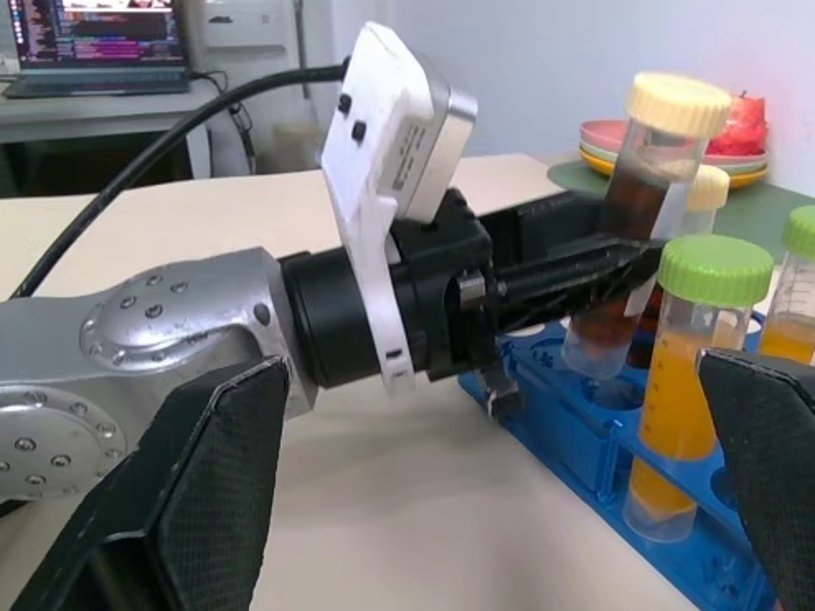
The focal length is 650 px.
width across the cream cap at pixel column 672, row 104: 0.032 metres
sensor-to-cream cap at pixel column 672, row 104 distance: 0.209 metres
